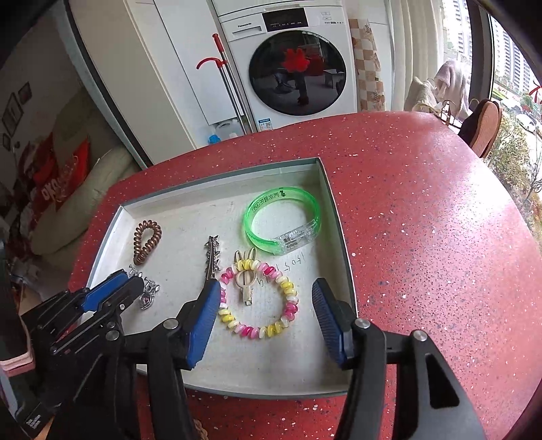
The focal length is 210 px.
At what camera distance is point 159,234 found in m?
0.236

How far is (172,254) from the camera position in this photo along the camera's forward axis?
0.219m

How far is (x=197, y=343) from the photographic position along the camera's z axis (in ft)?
0.240

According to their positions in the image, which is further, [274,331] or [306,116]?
[306,116]

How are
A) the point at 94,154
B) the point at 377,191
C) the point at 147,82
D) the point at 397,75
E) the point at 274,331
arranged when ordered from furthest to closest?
the point at 94,154 > the point at 397,75 > the point at 147,82 > the point at 377,191 > the point at 274,331

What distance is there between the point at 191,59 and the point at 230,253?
1.096 metres

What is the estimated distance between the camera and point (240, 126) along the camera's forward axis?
1.087m

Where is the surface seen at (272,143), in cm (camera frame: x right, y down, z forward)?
(1.1, -13.8, 30.8)

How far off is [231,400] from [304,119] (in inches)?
47.53

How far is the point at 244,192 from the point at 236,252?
80mm

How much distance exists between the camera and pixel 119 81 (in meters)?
0.531

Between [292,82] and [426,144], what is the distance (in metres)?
0.883

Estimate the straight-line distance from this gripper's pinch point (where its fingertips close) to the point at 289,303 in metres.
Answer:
0.035

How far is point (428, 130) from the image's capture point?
0.246 m

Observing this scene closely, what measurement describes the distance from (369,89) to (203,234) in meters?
1.226

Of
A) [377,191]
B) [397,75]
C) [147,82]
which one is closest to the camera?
[377,191]

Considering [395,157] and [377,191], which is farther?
[395,157]

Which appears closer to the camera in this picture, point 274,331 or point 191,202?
point 274,331

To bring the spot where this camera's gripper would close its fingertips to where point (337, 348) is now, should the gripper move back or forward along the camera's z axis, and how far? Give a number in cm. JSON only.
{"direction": "back", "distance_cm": 6.1}

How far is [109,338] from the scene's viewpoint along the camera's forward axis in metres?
0.061

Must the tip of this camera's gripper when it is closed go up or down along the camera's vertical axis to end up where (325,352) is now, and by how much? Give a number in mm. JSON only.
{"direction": "down", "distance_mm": 52}

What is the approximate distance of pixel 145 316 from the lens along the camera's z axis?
0.181 meters

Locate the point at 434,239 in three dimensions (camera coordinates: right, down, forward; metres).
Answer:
(0.166, 0.008, 0.154)

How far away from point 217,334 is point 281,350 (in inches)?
2.18

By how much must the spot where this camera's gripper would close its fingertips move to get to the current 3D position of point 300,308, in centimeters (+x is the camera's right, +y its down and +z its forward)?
(2.6, 2.4, 2.5)

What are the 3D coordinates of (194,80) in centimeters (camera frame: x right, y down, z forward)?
(-37.1, -79.4, 84.3)

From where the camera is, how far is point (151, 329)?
171 millimetres
